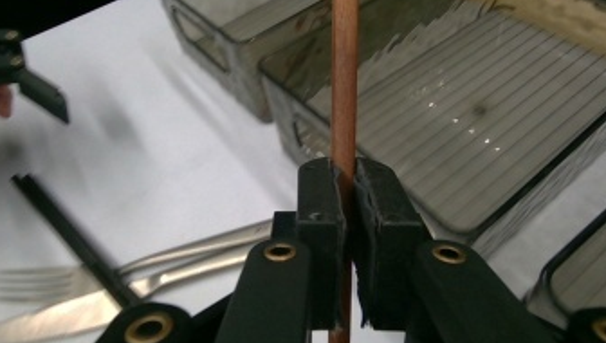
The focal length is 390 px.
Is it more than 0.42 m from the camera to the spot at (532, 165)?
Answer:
Nope
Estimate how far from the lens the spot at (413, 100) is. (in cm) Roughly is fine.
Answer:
30 cm from the camera.
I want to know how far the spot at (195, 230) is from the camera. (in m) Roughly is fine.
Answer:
About 0.26 m.
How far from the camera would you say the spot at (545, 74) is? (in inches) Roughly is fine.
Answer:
It's about 12 in away.
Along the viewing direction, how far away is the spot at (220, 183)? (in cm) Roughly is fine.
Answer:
It's about 28 cm away.
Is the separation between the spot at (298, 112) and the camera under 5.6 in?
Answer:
Nope
